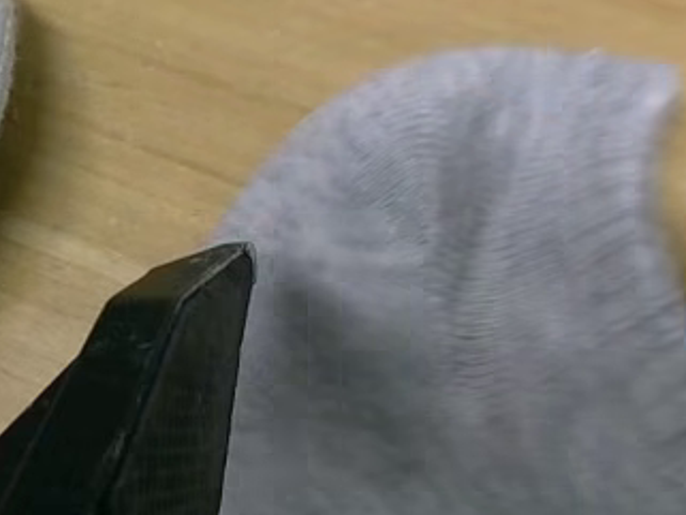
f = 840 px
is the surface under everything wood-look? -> Yes, it's a light tan surface with visible wood grain.
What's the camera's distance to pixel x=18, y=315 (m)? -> 0.127
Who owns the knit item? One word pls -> Unknown
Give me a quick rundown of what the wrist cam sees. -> A light grey piece of ribbed knit fabric, possibly a sock, lies on a pale wooden surface. A black gripper finger reaches in from the lower left, with its tip over the fabric's edge. A sliver of something greyish also shows at the upper left edge.
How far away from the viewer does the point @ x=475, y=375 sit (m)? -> 0.112
